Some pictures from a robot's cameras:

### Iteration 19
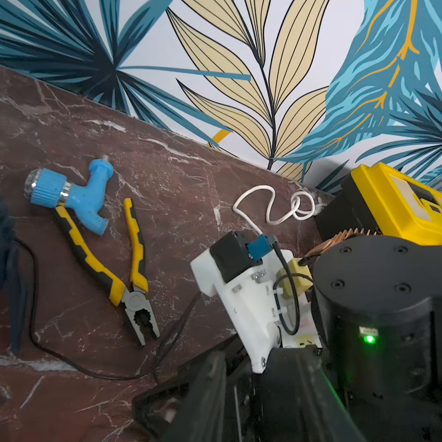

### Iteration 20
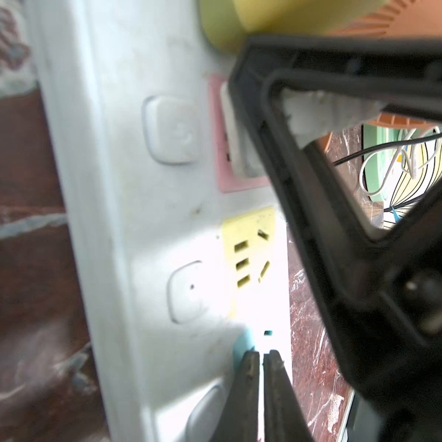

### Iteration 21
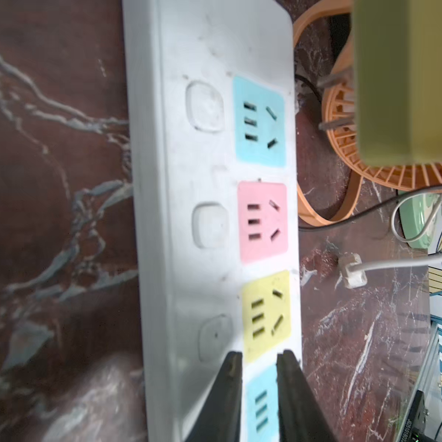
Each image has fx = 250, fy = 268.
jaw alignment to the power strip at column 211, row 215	0.7 inches left, then 1.8 inches up
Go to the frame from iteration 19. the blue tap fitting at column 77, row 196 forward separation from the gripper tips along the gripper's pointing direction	7.9 inches
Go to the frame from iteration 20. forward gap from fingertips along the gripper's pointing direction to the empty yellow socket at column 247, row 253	0.5 inches
